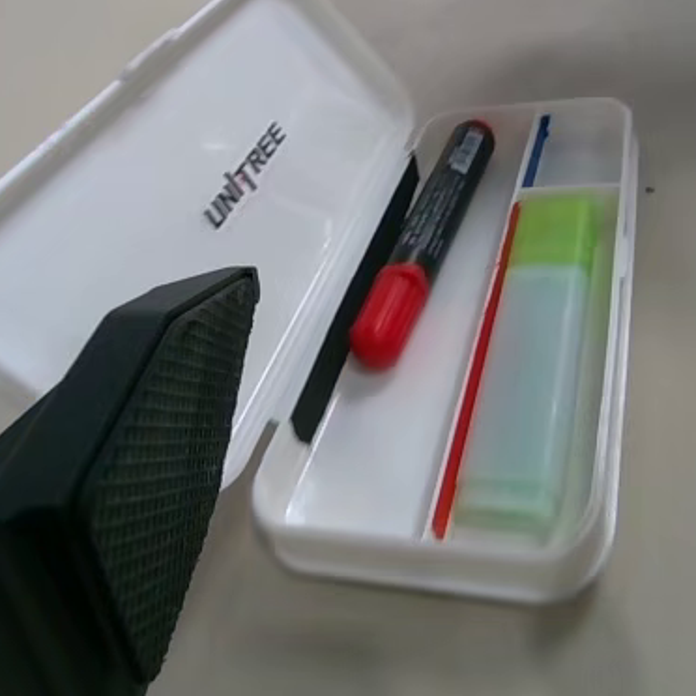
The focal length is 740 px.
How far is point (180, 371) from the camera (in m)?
0.077
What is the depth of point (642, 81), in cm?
34.3
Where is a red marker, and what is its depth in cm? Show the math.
Position in the image: (399, 294)
Opposite edges: (403, 234), (444, 254)
Span in pixels = √((444 - 403)² + (254 - 234)²) = 46 px
True span ≈ 1.6 cm
Distance from the camera = focal length × true span / span in pixels = 740 × 1.6 / 46 = 25.7 cm
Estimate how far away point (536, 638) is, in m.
0.158
